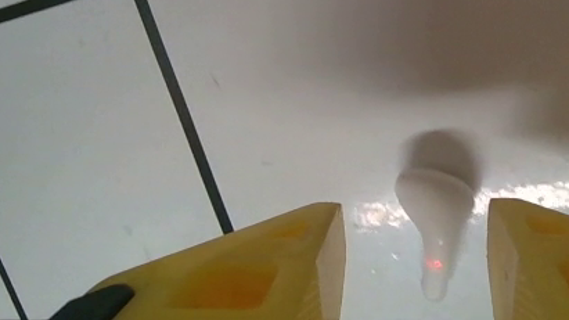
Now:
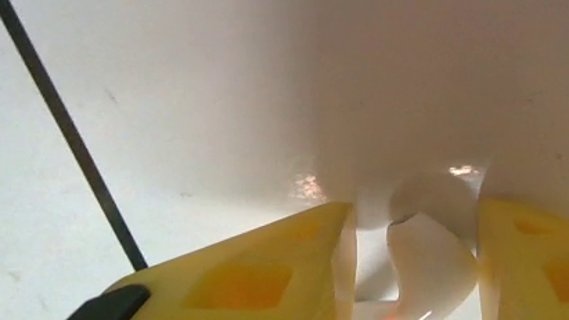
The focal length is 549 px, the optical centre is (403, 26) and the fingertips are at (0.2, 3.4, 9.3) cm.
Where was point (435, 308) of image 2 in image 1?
[455, 249]
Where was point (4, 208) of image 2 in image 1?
[126, 172]
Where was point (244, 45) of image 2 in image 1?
[312, 43]
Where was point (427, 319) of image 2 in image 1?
[451, 257]
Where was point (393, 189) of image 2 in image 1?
[423, 149]
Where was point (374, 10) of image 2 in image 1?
[409, 15]
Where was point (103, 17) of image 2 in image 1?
[214, 20]
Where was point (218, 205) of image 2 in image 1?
[290, 171]
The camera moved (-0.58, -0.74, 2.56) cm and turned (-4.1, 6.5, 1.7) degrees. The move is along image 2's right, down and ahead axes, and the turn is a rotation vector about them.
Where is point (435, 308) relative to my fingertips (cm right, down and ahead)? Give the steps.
In image 1: (455, 249)
Lens distortion: small
Without the rotation = (455, 249) rotated by (4.1, -6.5, -1.7) degrees = (398, 203)
Shift in y = 203 - 308 = -105 px
Pixels from centre = 203 - 26 = 177 px
Depth = (focal length × move down - pixels from centre × move ahead) / shift = (549 × (-0.74) - 177 × 2.56) / (-105) = (-406.26 - 453.12) / (-105) = -859.38 / (-105) = 8.2 cm
Right of the camera = (x - centre x) × depth / focal length = (435 - 403) × 8.2 / 549 = 0.5 cm
Down from the camera = (y - centre y) × depth / focal length = (308 - 26) × 8.2 / 549 = 4.2 cm
From the fingertips = (right, down, depth) - fingertips = (0.5, 4.2, 8.2) - (0.2, 3.4, 9.3) = (0.3, 0.8, -1.1) cm
Would closing now pinch that exact spot? yes
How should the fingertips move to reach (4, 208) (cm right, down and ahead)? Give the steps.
In image 1: (126, 172)
Lens distortion: small
Without the rotation = (126, 172) rotated by (4.1, -6.5, -1.7) degrees = (53, 148)
Shift in y = 148 - 208 = -60 px
Pixels from centre = 148 - 26 = 122 px
Depth = (focal length × move down - pixels from centre × move ahead) / shift = (549 × (-0.74) - 122 × 2.56) / (-60) = (-406.26 - 312.32) / (-60) = -718.58 / (-60) = 12.0 cm
Right of the camera = (x - centre x) × depth / focal length = (4 - 403) × 12.0 / 549 = -8.7 cm
Down from the camera = (y - centre y) × depth / focal length = (208 - 26) × 12.0 / 549 = 4.0 cm
From the fingertips = (right, down, depth) - fingertips = (-8.7, 4.0, 12.0) - (0.2, 3.4, 9.3) = (-8.9, 0.6, 2.7) cm
Would closing now pinch that exact spot? no
